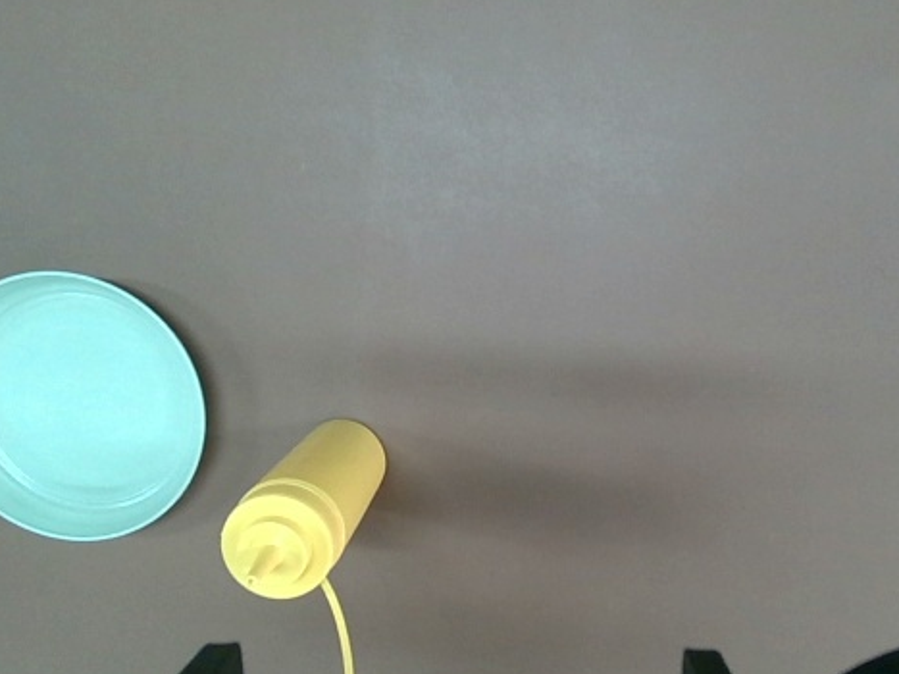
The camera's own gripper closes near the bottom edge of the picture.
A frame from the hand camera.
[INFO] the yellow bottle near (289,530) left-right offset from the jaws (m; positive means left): 0.108
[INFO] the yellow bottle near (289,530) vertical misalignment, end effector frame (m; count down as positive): 0.039
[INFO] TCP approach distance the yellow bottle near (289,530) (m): 0.227
